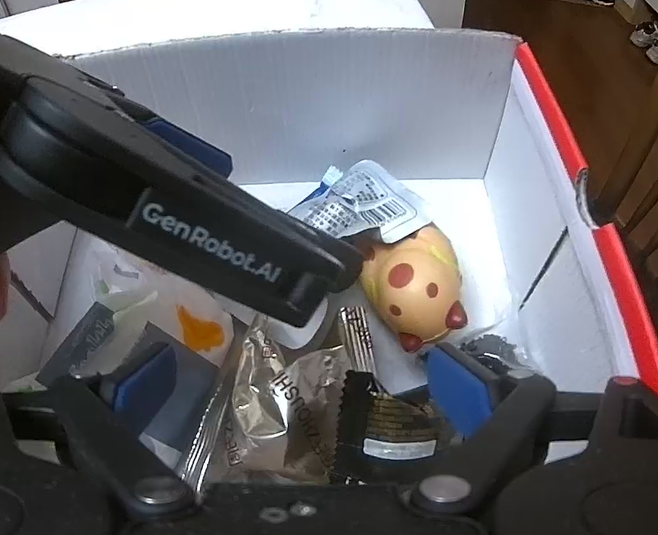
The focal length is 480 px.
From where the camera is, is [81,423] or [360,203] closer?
[81,423]

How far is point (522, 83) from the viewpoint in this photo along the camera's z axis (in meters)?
0.218

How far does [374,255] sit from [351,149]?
0.086 m

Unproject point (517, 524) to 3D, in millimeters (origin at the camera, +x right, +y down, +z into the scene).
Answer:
(23, 31, 49)

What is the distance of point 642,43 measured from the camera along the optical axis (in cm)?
174.5

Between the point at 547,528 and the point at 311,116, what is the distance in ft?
0.821

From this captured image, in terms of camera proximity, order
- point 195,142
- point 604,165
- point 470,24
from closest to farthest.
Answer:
1. point 195,142
2. point 604,165
3. point 470,24

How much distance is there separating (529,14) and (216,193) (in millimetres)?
2347

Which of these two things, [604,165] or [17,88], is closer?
[17,88]

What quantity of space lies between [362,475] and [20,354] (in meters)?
0.188

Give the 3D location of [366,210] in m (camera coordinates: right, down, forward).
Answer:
(0.019, -0.028, 0.241)

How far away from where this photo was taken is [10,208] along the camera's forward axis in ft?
0.381

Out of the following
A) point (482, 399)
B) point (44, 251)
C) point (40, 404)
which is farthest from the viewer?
point (44, 251)

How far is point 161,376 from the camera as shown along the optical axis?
0.406ft

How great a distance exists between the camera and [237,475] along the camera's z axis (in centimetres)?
17.8

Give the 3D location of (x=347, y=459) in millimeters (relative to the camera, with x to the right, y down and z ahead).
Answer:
(7, 71, 170)

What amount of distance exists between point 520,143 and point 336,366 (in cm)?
14.8

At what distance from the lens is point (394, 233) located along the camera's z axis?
8.88 inches

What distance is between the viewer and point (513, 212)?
0.833 feet

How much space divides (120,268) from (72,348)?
46 mm

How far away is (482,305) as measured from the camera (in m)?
0.260

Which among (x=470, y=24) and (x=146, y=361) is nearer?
(x=146, y=361)

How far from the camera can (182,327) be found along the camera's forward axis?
0.208 metres
